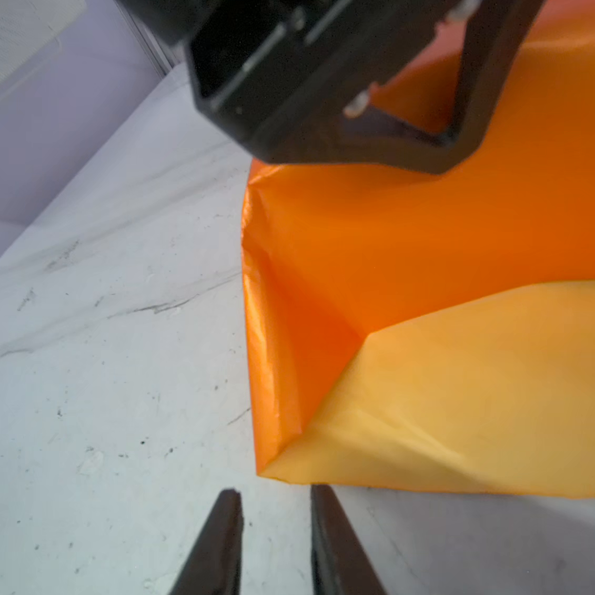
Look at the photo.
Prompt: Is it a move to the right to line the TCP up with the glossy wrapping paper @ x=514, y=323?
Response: Yes

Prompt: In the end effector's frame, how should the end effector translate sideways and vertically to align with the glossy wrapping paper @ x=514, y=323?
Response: 3.7 inches right, 0.8 inches up

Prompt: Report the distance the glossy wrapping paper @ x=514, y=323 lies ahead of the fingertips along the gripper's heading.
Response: About 2.3 inches

